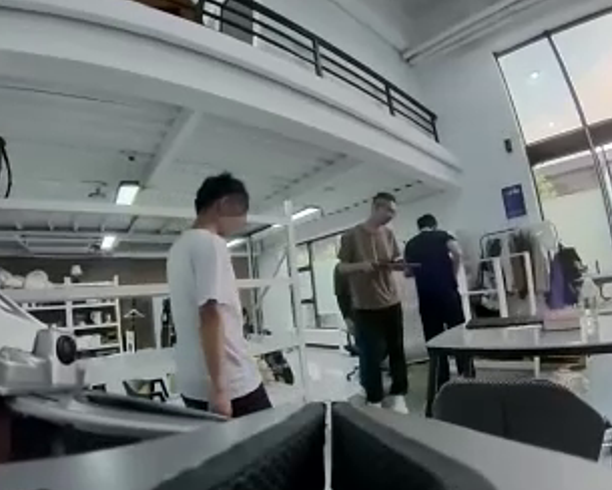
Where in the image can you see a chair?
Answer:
536,412
